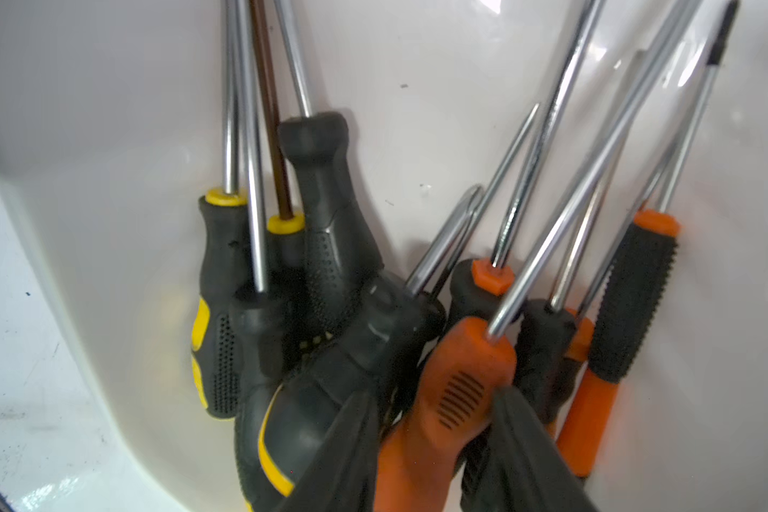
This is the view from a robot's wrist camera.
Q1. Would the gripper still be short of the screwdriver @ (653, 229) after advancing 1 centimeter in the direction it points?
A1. yes

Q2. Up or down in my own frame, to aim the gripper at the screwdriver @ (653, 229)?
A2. up

